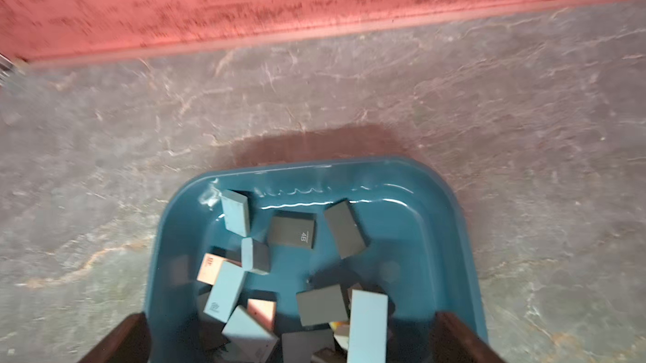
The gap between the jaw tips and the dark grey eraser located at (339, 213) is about 20.3 centimetres.
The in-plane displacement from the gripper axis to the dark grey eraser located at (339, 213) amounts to 4.5 centimetres right and 8.7 centimetres down.
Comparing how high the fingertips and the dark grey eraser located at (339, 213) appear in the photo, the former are lower.
